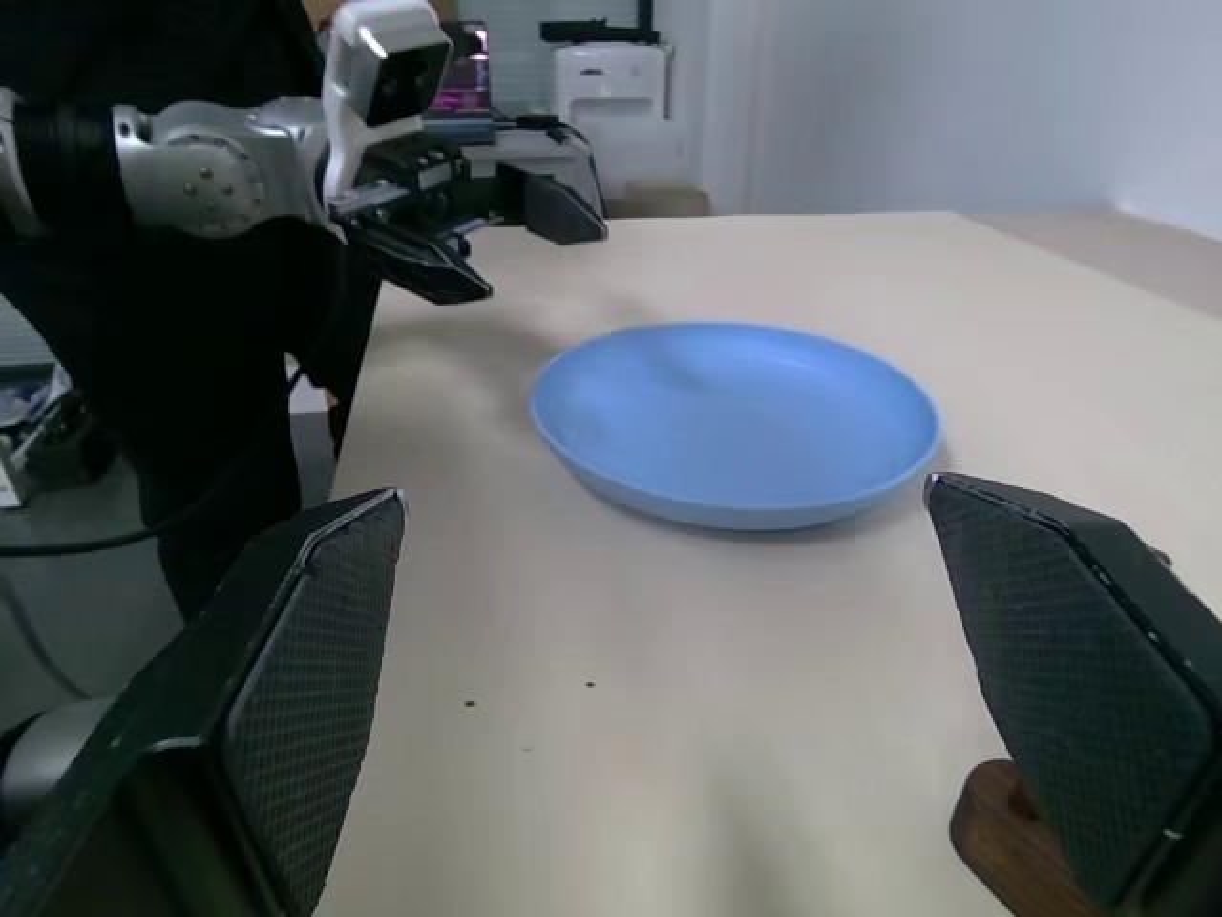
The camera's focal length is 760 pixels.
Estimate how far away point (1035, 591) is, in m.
0.077
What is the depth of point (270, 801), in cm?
6.1
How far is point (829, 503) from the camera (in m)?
0.277
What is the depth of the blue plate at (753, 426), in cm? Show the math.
Physical size ≈ 17.8 cm
Edges: (537, 426), (938, 426)
Apparent size = 938 - 537 = 401 px
Distance from the camera = focal length × physical size / apparent size = 760 × 17.8 / 401 = 33.7 cm
